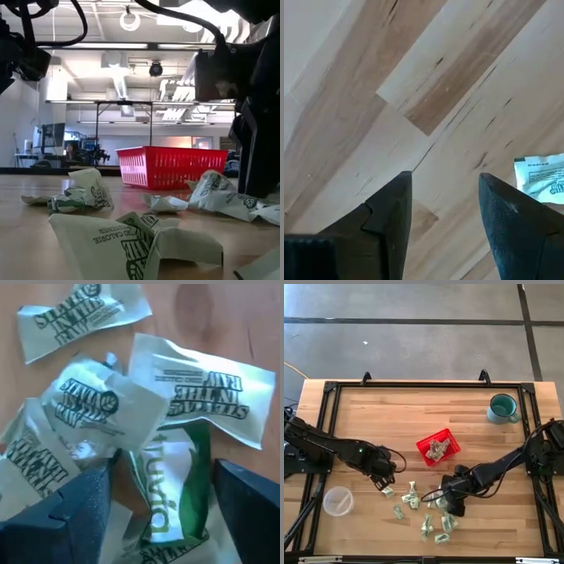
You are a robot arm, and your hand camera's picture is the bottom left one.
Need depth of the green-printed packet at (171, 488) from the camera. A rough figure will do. The green-printed packet at (171, 488) sits about 10 centimetres away.
